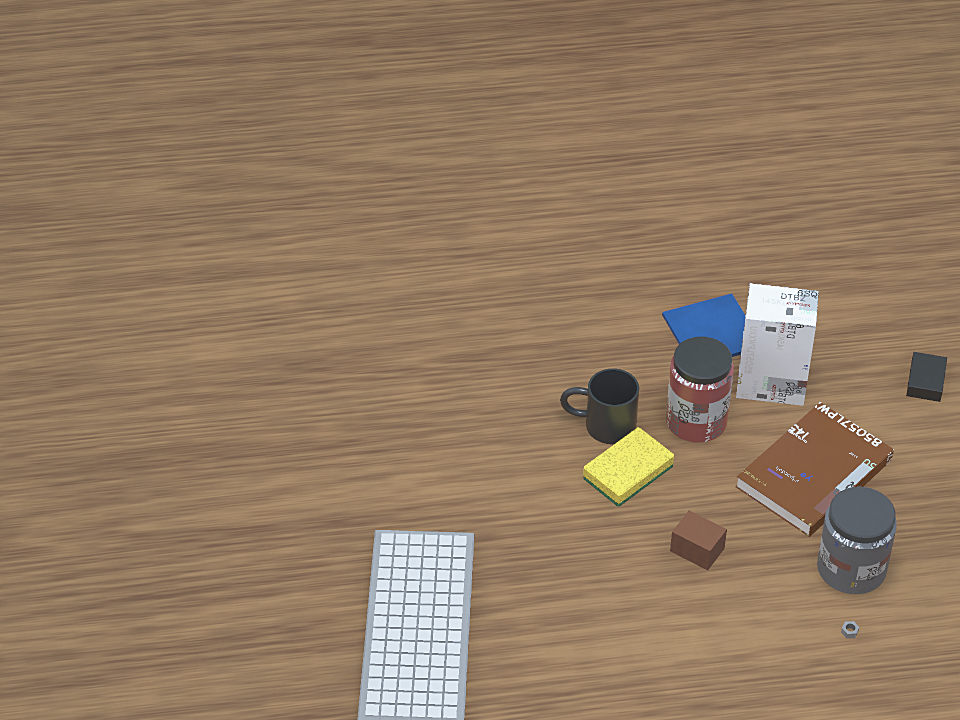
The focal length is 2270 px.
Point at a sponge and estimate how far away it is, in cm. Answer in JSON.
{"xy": [628, 466], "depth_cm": 302.2}
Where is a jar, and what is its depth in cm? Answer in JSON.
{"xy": [699, 389], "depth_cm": 299.9}
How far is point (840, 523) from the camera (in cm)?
283.6
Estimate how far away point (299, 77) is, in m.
3.60
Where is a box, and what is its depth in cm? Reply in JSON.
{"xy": [926, 376], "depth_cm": 313.6}
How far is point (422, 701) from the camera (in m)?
2.78
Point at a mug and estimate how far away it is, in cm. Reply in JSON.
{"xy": [607, 404], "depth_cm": 302.8}
